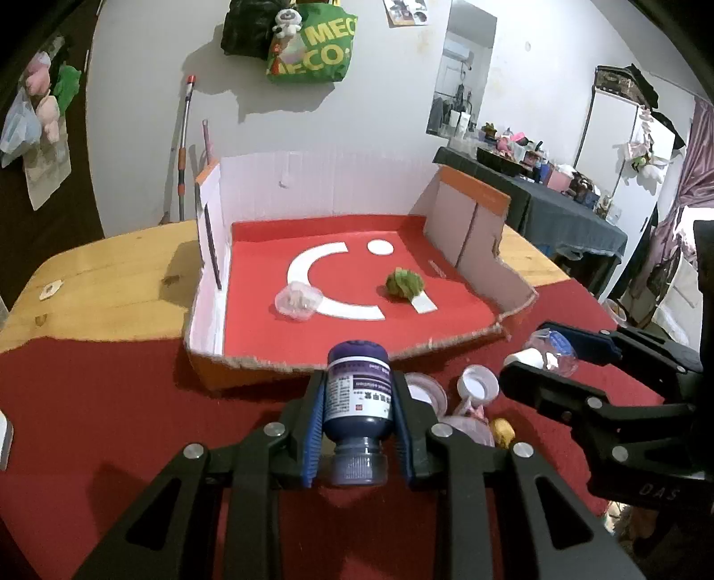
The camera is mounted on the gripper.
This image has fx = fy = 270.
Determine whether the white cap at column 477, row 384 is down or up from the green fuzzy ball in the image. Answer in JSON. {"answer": "down"}
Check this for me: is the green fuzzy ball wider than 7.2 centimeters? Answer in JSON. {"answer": false}
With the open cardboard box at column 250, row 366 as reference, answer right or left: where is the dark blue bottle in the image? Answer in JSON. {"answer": "right"}
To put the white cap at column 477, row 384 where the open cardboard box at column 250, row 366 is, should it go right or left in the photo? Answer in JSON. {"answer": "left"}
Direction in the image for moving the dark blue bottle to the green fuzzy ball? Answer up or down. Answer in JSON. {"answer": "up"}
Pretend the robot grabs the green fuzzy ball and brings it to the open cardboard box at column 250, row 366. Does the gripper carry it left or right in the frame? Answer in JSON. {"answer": "left"}
